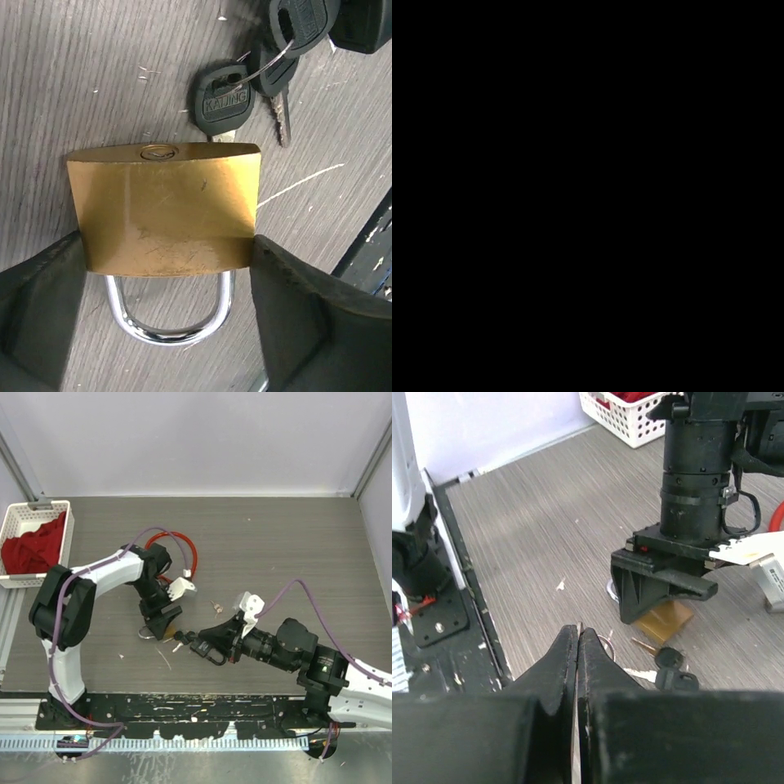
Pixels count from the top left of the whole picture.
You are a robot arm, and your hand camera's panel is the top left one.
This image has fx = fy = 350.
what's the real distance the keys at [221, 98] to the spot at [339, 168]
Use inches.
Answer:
4.1in
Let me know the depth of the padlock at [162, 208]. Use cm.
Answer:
12.1cm
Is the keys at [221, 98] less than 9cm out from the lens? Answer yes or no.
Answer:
no
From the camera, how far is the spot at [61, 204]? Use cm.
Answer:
13.4cm
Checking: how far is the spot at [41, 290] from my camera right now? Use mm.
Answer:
82mm
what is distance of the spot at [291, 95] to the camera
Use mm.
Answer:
159mm
